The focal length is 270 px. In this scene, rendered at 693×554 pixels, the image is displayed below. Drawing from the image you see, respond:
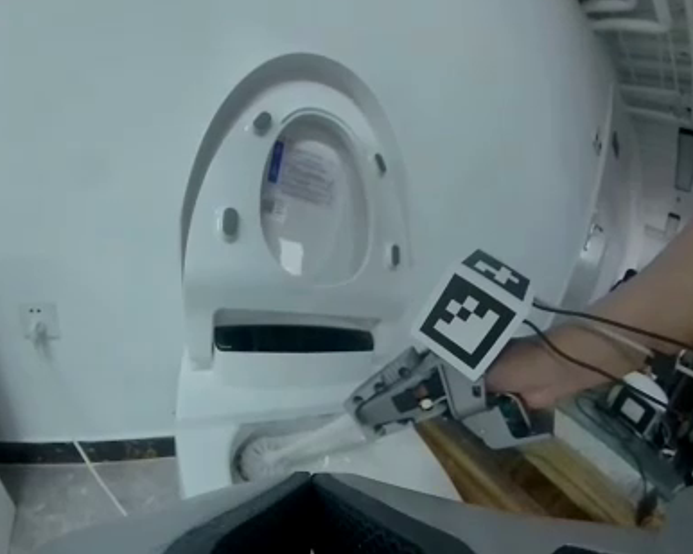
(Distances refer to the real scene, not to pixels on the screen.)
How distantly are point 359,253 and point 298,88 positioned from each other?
33.5 centimetres

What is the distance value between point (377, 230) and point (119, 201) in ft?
1.591

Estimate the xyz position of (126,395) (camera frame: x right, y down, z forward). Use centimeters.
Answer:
(-52.1, 26.2, 47.2)

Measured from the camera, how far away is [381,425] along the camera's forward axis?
0.838 ft

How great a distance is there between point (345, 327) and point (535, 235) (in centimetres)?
124.0

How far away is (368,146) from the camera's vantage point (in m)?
0.526

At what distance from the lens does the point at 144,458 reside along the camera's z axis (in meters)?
0.510

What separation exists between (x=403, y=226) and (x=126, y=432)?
83.3cm

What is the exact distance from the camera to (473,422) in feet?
0.671

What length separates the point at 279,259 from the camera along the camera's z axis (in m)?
0.477

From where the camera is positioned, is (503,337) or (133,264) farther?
(133,264)

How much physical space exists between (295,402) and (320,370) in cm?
7.1

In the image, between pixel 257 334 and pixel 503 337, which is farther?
pixel 257 334

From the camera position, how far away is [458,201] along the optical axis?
2.893 ft

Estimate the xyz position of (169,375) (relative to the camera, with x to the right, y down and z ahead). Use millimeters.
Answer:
(-418, 221, 526)

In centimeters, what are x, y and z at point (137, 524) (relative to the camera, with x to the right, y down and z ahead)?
(-5.8, 6.8, 4.2)

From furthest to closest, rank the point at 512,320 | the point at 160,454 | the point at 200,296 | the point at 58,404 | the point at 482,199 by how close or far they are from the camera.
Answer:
the point at 482,199, the point at 160,454, the point at 58,404, the point at 200,296, the point at 512,320

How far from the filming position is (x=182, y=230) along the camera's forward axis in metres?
0.326

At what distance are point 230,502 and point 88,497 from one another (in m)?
0.797

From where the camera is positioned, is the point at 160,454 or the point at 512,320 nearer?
the point at 512,320

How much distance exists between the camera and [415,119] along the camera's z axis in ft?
2.335

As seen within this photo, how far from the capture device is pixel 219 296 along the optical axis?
34.7 centimetres

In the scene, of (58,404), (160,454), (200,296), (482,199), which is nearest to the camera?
(200,296)
